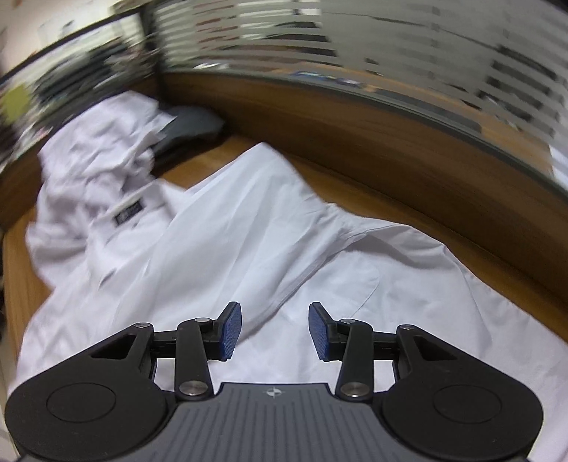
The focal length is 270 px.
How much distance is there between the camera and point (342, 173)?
407 millimetres

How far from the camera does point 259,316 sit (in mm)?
261

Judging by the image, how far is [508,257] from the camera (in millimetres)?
257

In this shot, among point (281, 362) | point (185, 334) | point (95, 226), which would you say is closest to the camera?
point (185, 334)

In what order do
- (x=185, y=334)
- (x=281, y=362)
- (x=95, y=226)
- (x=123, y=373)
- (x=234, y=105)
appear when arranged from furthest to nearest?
(x=234, y=105), (x=95, y=226), (x=281, y=362), (x=185, y=334), (x=123, y=373)

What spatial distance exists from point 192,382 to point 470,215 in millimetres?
330

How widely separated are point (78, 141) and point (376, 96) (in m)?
0.533

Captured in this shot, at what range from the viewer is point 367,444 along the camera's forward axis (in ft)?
0.128

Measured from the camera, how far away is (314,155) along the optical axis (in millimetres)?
432

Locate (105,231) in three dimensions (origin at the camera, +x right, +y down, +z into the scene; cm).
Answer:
(-27.4, -0.4, 36.4)

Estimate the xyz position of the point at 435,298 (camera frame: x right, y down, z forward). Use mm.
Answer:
(153, 65, 243)

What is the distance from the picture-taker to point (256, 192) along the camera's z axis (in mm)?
341

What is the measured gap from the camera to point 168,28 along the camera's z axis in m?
0.478

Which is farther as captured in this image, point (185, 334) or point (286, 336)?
point (286, 336)

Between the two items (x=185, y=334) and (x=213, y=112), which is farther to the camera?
(x=213, y=112)

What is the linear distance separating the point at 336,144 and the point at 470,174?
7.68 inches

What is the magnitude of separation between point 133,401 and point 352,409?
4.8 cm

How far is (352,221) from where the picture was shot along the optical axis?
1.011 ft

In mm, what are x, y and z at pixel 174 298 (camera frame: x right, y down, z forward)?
(-111, 68, 262)

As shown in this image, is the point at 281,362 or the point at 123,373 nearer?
the point at 123,373

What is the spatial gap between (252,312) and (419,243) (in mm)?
191

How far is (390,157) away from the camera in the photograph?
327mm

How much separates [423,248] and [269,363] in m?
0.198
